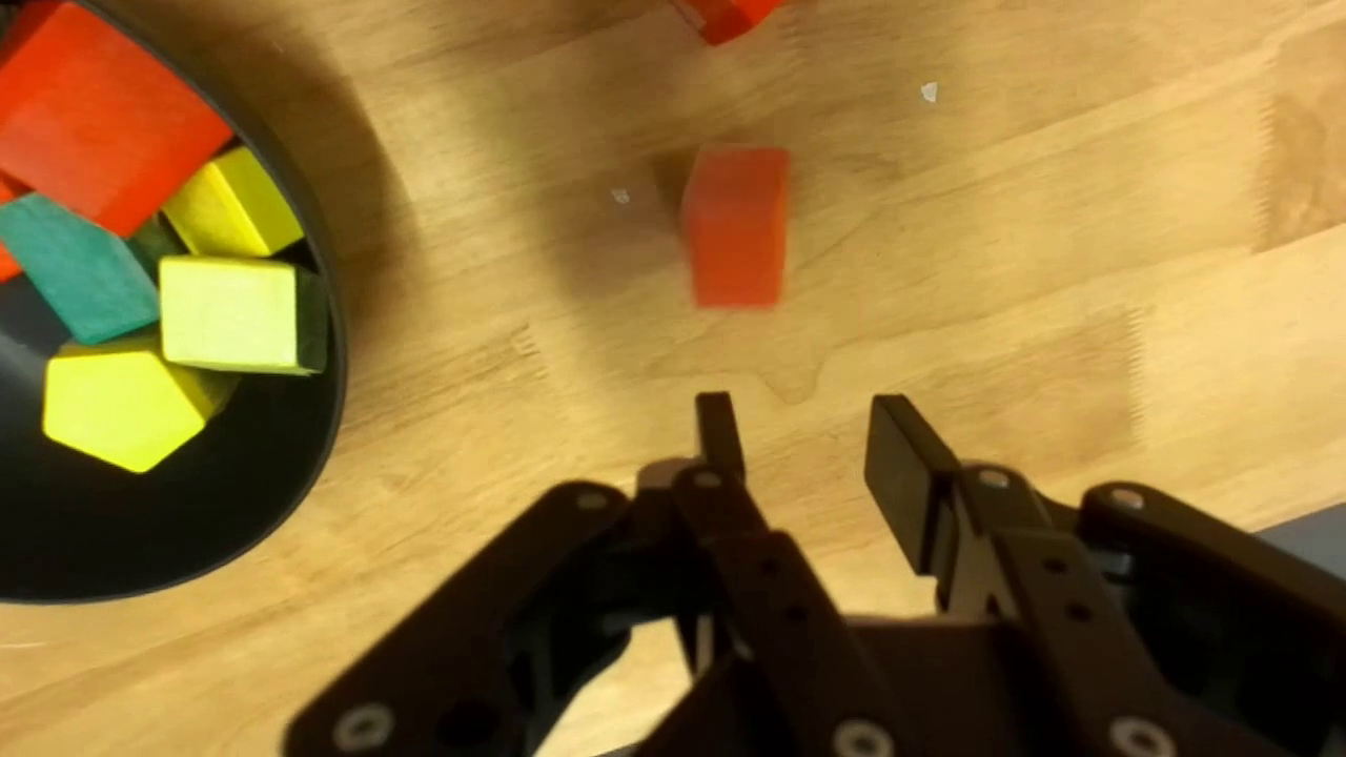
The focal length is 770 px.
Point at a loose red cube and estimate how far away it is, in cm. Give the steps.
Position in the image: (738, 227)
Edge pixels: (683, 226), (787, 229)
Span in the image = √((787 − 683)² + (229 − 226)²) = 104 px
True span ≈ 2.9 cm
Depth = focal length × true span ÷ span in the image = 770 × 2.9 ÷ 104 = 21.5 cm
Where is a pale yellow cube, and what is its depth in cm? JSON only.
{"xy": [226, 313], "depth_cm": 20.6}
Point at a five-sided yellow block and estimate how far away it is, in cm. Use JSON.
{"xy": [123, 409], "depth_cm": 21.3}
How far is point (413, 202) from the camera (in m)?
0.245
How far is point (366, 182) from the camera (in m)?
0.240
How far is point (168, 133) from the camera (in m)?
0.186
